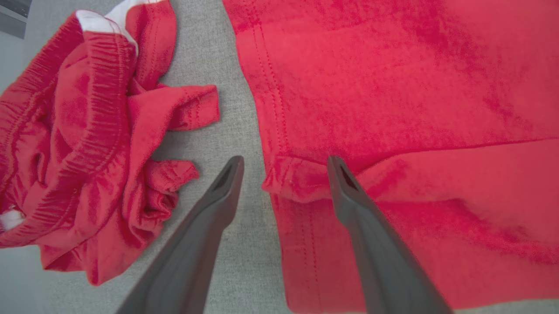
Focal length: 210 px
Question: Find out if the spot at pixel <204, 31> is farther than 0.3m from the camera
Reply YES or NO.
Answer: NO

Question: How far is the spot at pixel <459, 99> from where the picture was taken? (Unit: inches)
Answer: Estimated at 4.4in.

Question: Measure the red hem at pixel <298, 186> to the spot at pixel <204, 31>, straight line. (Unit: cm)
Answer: My estimate is 12.4cm.

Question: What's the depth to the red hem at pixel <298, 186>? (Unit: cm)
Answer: The camera is 11.8cm from the red hem at pixel <298, 186>.

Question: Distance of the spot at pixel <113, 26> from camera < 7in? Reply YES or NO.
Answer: YES

